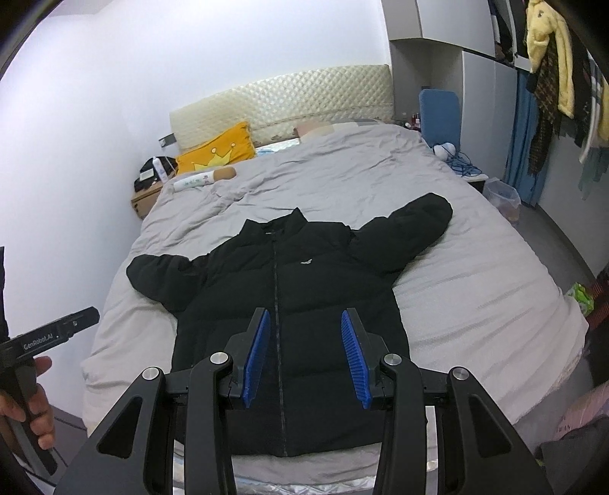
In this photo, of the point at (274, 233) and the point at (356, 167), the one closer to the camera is the point at (274, 233).
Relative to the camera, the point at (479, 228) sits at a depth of 69 cm.
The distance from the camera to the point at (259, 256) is 73 cm.
